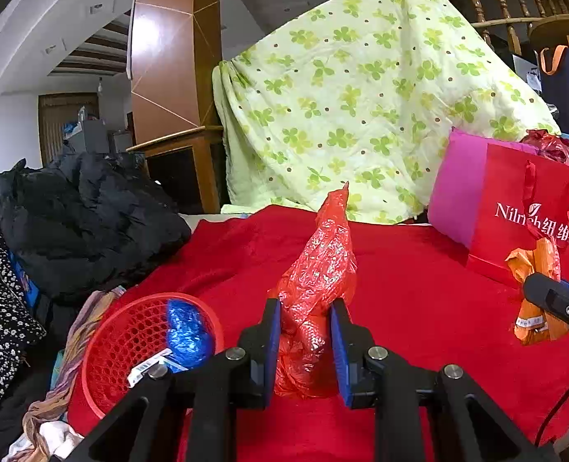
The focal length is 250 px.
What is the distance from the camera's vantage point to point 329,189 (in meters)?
1.039

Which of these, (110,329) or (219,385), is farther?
(110,329)

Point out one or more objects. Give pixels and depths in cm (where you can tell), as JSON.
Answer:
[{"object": "green clover quilt", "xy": [364, 102], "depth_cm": 101.7}, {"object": "crumpled red plastic bag", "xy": [319, 271], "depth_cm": 10.8}, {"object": "orange wrapper", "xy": [531, 312]}, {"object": "blue wrapper", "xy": [187, 329], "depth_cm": 31.7}, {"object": "red blanket", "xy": [406, 288], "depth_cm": 52.8}, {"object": "red mesh basket", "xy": [113, 354]}]

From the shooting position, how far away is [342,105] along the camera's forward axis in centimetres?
104.1

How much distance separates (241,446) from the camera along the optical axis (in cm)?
25.5

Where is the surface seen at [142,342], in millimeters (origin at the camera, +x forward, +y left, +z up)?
(375, 262, -198)

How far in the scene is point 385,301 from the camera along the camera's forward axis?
50.1 cm

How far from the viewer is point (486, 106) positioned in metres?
0.576

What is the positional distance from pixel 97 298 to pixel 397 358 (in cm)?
58.8

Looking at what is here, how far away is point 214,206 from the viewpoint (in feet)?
3.727

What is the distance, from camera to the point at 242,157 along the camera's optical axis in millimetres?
1181

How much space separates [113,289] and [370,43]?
137.9cm

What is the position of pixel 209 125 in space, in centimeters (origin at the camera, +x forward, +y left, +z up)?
(106.2, 35.1, 48.8)

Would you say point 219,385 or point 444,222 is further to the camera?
point 444,222

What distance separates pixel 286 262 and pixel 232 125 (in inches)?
30.08

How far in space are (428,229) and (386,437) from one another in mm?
919

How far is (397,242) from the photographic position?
744 millimetres

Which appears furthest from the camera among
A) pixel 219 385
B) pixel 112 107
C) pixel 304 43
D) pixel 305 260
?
pixel 112 107
